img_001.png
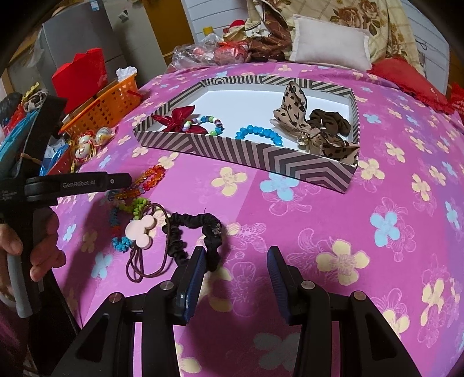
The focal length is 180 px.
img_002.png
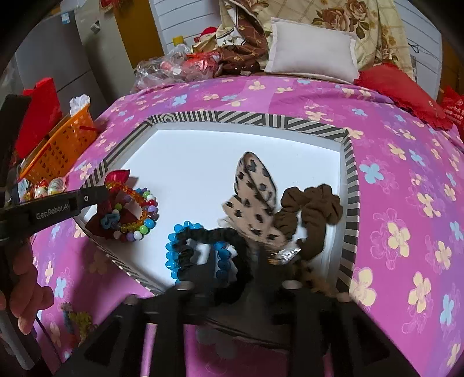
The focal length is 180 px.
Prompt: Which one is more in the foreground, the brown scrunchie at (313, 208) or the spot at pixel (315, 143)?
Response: The brown scrunchie at (313, 208).

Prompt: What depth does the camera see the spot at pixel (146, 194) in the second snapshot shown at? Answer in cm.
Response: About 19.5 cm.

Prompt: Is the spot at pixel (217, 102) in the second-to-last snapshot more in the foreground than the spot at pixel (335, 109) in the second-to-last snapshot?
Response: No.

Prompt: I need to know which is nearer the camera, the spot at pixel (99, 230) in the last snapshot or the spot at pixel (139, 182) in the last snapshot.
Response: The spot at pixel (99, 230) in the last snapshot.

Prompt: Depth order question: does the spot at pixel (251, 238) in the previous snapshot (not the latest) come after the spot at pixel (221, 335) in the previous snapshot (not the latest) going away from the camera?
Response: Yes.

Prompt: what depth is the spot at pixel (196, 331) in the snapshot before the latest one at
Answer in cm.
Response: About 11.0 cm.

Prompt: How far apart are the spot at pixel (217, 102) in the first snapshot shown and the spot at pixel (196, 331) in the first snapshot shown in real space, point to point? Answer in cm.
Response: About 37.3 cm.

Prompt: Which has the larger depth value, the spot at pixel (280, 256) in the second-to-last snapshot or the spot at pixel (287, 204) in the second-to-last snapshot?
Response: The spot at pixel (287, 204) in the second-to-last snapshot.

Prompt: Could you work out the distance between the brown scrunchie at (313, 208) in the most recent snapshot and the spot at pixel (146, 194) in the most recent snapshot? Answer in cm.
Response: About 17.9 cm.

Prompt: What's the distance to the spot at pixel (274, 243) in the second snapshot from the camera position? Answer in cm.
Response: About 12.4 cm.

